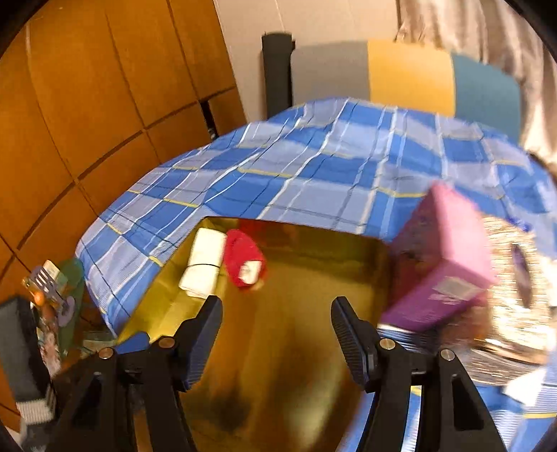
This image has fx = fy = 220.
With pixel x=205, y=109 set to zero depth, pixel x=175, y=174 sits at -43.0 cm.
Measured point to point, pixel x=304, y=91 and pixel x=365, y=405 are 112.5 cm apart.
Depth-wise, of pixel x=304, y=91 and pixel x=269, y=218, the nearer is pixel x=269, y=218.
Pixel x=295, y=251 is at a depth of 31.3 cm.
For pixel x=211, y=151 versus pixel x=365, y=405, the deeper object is pixel x=211, y=151.
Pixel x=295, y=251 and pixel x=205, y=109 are 114.8 cm apart.
